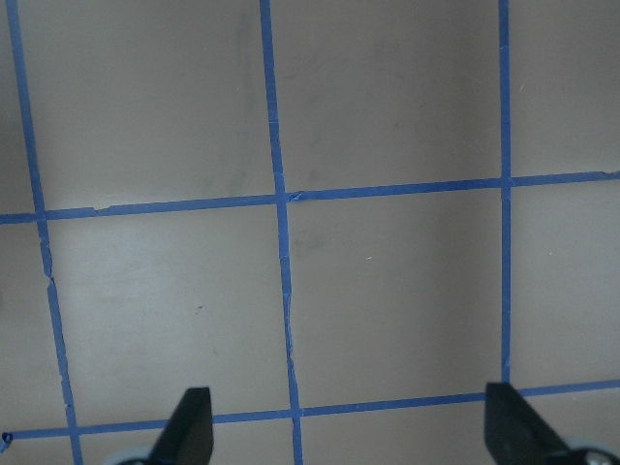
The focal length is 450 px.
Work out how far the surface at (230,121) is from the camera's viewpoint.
0.45 metres
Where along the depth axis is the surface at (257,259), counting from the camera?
0.47 metres
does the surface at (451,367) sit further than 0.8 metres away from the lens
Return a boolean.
false
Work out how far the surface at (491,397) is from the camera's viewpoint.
0.14 metres
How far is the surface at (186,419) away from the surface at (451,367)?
0.43 metres
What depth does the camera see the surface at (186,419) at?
0.12 metres
